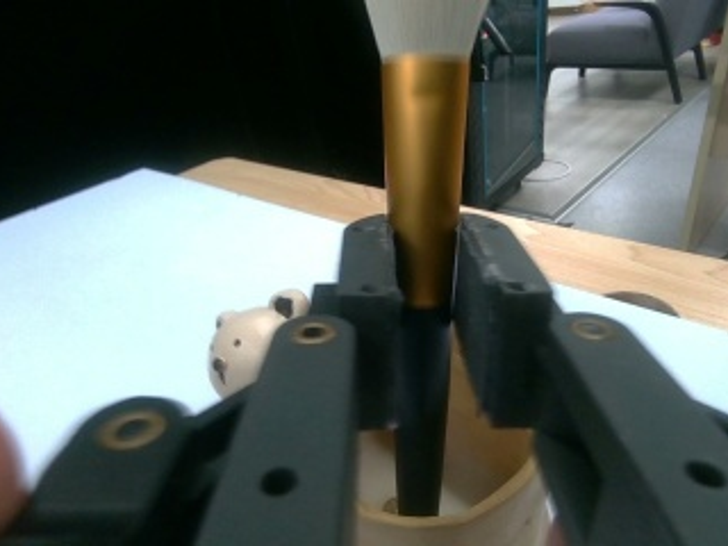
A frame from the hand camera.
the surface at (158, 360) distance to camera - 28 centimetres
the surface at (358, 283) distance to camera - 8 centimetres
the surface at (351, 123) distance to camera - 142 centimetres
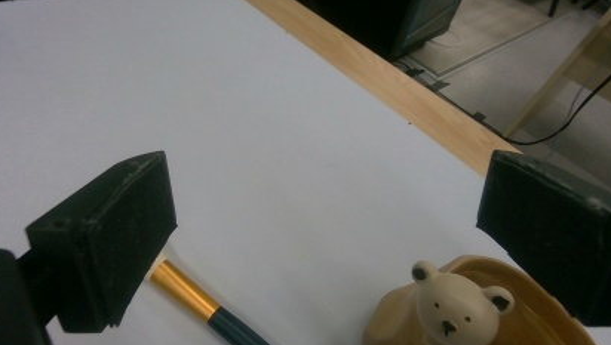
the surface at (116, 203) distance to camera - 6 centimetres
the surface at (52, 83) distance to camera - 30 centimetres
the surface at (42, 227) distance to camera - 5 centimetres
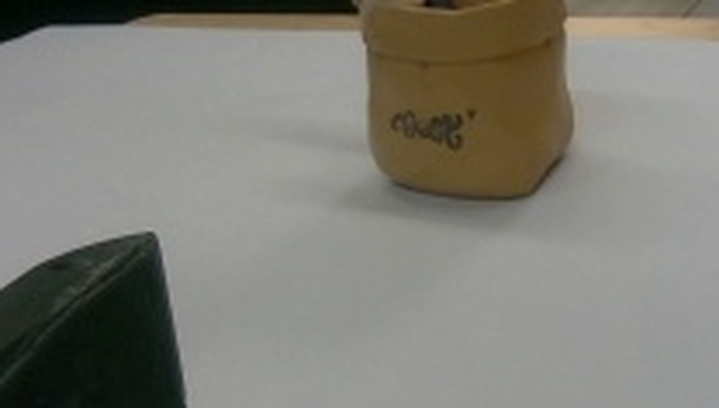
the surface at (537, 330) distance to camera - 22 centimetres
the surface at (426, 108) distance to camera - 29 centimetres
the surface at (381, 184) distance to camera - 33 centimetres
